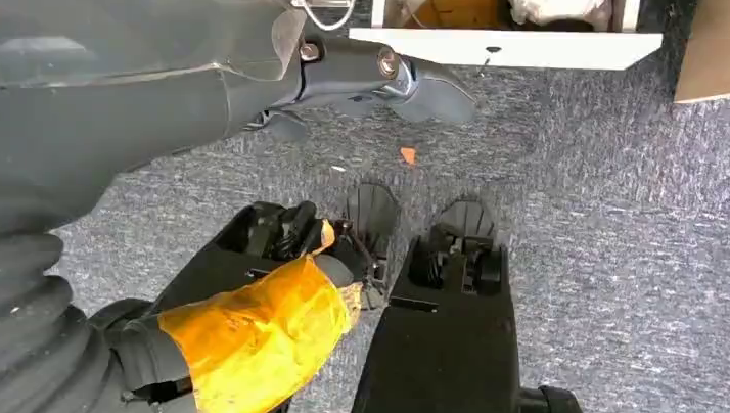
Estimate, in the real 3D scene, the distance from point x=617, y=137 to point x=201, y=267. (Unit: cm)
Going straight from point x=617, y=137 to point x=201, y=267 covers 66.5 centimeters.
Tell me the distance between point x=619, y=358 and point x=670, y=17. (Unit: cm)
The segment joining point x=619, y=358 and point x=670, y=17 has a length of 56.2 centimeters.
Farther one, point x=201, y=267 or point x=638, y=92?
Comparing point x=201, y=267 with point x=638, y=92, the object at greater depth is point x=638, y=92.
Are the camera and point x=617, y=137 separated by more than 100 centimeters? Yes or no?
No
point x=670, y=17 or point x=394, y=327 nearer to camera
Comparing point x=670, y=17 with point x=394, y=327, the nearer to the camera is point x=394, y=327.
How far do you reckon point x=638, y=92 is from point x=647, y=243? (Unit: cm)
Point x=638, y=92 and point x=647, y=243 are 24.7 centimeters apart.
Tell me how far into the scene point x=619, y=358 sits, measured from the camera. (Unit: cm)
The depth of point x=619, y=358 is 75.5 centimeters.
